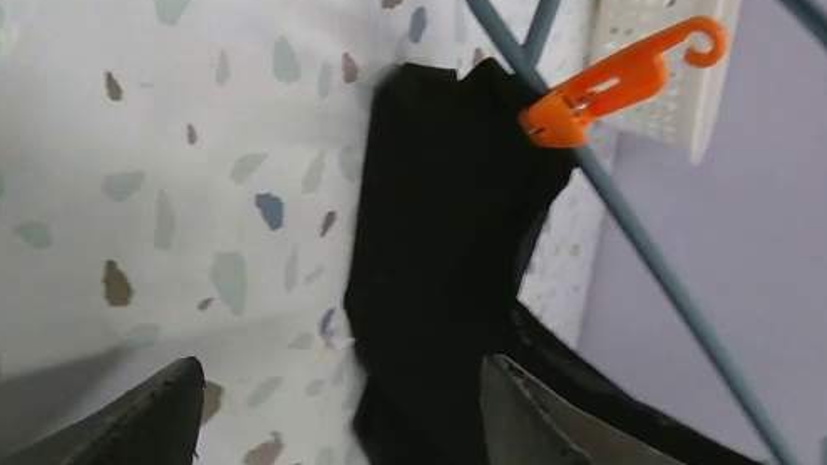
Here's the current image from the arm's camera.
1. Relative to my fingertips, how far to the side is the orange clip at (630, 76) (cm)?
Measured left/right from the fingertips, the orange clip at (630, 76) sits 8.2 cm right.
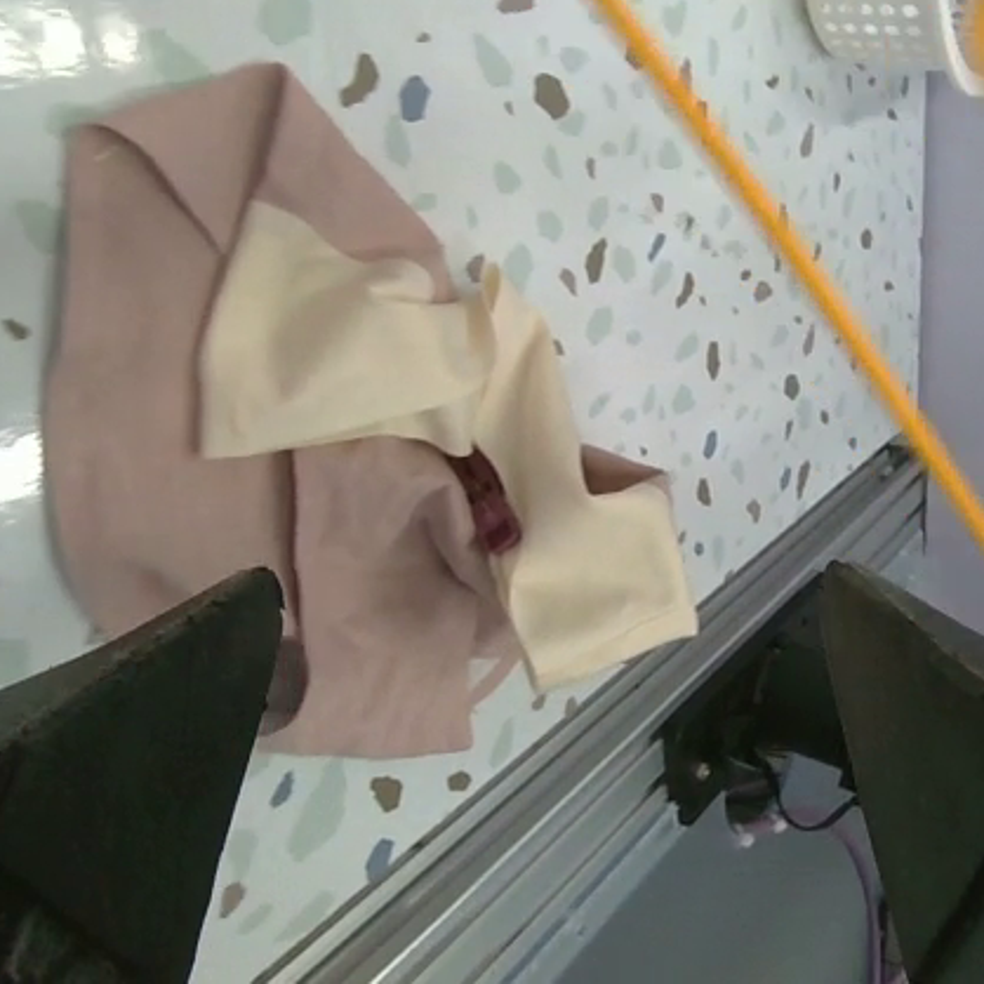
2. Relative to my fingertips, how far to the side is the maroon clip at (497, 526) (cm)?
Measured left/right from the fingertips, the maroon clip at (497, 526) sits 2.7 cm left.
